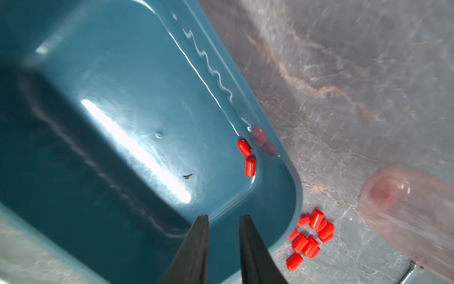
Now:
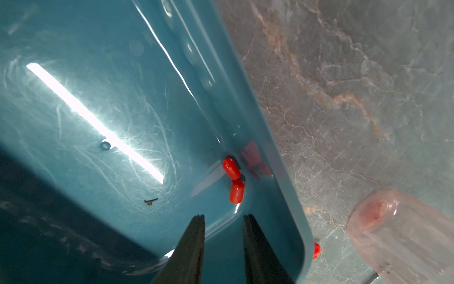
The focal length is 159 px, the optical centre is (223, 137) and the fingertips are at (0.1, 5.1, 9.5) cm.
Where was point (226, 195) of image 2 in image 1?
[242, 170]
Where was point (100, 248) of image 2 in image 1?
[153, 214]
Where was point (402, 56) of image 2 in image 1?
[370, 52]
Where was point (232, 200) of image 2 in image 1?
[247, 174]
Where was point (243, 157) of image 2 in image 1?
[252, 139]
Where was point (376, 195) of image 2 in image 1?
[381, 173]
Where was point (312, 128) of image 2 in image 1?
[305, 114]
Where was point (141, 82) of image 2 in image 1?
[181, 91]
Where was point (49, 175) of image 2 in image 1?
[125, 156]
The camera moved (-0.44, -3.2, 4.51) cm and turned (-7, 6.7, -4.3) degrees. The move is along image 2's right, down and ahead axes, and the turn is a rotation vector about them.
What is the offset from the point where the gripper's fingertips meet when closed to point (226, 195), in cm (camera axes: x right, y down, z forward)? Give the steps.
Same point in image 1: (242, 170)
Lens distortion: small
Corrected for the turn = (242, 170) rotated by (7, -6.7, 4.3) degrees = (221, 151)
Parallax in y = 151 - 195 = -44 px
Pixels from centre = 151 - 137 = 14 px
Depth = (focal length * move down - pixels from centre * move ahead) / parallax = (159 * (-3.2) - 14 * 4.51) / (-44) = (-508.8 - 63.14) / (-44) = -571.94 / (-44) = 13.0 cm
Right of the camera: about 0.3 cm
Down from the camera: about 4.4 cm
Offset = (right, down, depth) - fingertips = (0.3, 4.4, 13.0) - (0.1, 5.1, 9.5) = (0.2, -0.7, 3.5) cm
Between the fingers? no
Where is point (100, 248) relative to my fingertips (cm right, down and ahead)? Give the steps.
Same point in image 1: (153, 214)
Lens distortion: small
Corrected for the turn = (153, 214) rotated by (7, -6.7, 4.3) degrees = (129, 189)
Parallax in y = 189 - 248 = -59 px
Pixels from centre = 189 - 137 = 52 px
Depth = (focal length * move down - pixels from centre * move ahead) / parallax = (159 * (-3.2) - 52 * 4.51) / (-59) = (-508.8 - 234.52) / (-59) = -743.32 / (-59) = 12.6 cm
Right of the camera: about -9.8 cm
Down from the camera: about 8.3 cm
Offset = (right, down, depth) - fingertips = (-9.8, 8.3, 12.6) - (0.1, 5.1, 9.5) = (-9.9, 3.2, 3.1) cm
Between the fingers? no
